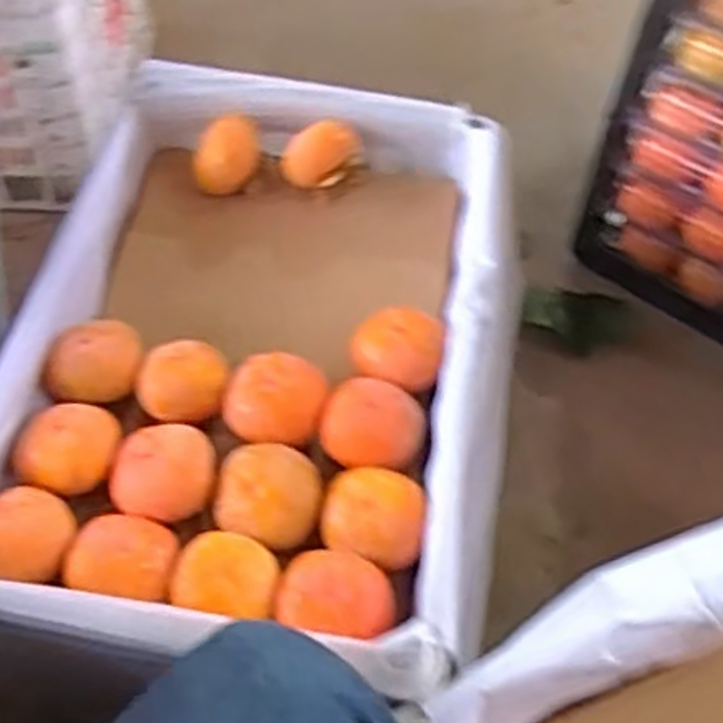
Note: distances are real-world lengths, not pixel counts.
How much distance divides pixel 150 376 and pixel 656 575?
312mm

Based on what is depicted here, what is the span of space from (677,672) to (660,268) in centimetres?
43.6

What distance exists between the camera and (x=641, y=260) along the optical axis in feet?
2.941

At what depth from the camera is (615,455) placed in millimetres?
841

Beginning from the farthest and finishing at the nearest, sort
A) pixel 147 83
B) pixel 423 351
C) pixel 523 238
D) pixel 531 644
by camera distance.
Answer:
pixel 523 238 > pixel 147 83 > pixel 423 351 > pixel 531 644

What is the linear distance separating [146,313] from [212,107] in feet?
0.537

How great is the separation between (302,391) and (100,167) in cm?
22.7

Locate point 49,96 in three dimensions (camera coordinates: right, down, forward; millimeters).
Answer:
(-277, -236, 823)

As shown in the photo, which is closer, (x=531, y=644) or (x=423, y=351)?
(x=531, y=644)

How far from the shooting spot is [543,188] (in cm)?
96.6

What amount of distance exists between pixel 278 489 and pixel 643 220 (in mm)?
471

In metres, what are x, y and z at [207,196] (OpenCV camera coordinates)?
(-0.117, -0.126, 0.718)

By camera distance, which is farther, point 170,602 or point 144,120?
point 144,120

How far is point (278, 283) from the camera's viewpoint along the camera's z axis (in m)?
0.692

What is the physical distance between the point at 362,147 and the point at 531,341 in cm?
25.9

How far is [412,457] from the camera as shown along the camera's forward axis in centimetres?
58.6

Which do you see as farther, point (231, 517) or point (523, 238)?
point (523, 238)

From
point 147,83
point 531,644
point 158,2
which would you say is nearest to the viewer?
point 531,644

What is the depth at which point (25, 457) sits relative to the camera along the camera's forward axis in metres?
0.559

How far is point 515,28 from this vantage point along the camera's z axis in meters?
1.131

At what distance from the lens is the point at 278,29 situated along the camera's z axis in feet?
3.623

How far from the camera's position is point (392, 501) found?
55.7cm

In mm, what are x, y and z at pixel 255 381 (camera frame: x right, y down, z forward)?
(-65, 12, 593)
